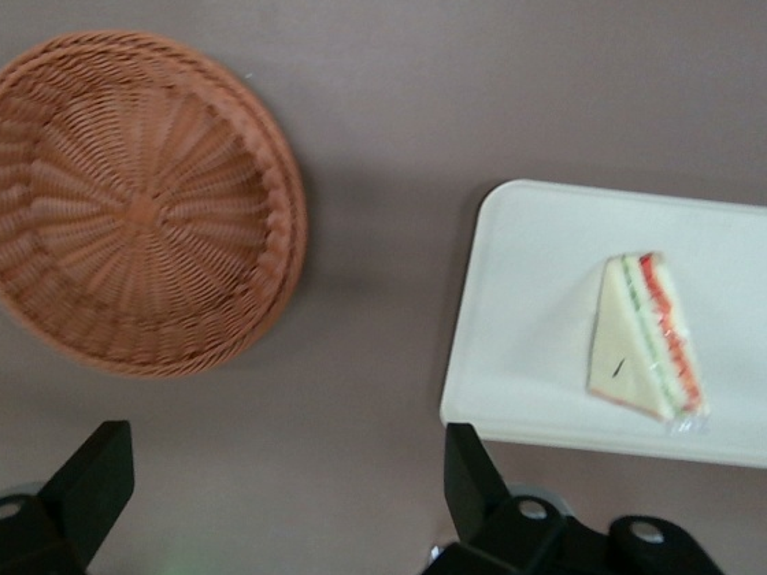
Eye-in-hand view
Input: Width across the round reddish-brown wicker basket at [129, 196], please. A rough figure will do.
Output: Somewhere near 29 cm.
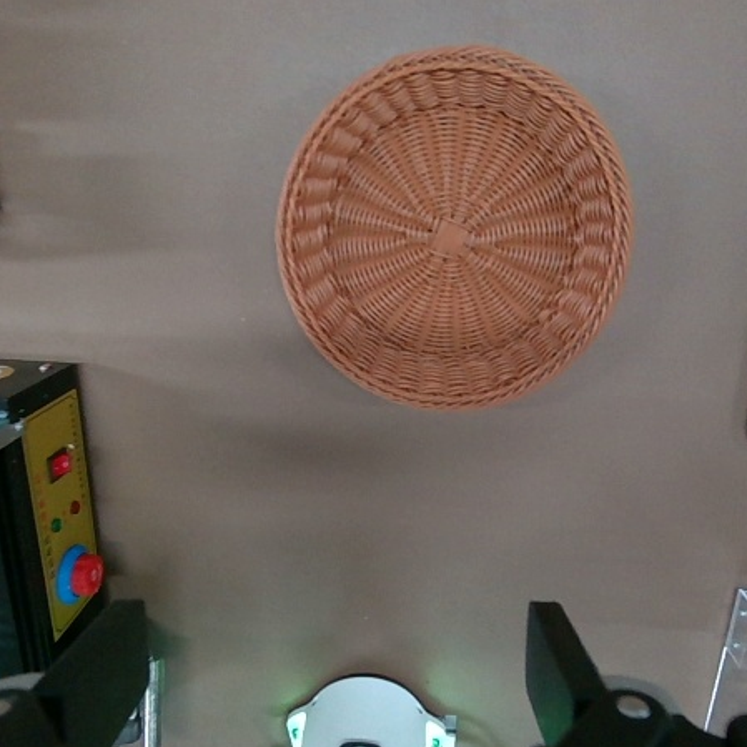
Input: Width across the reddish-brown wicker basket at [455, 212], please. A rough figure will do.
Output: Somewhere near 29 cm.
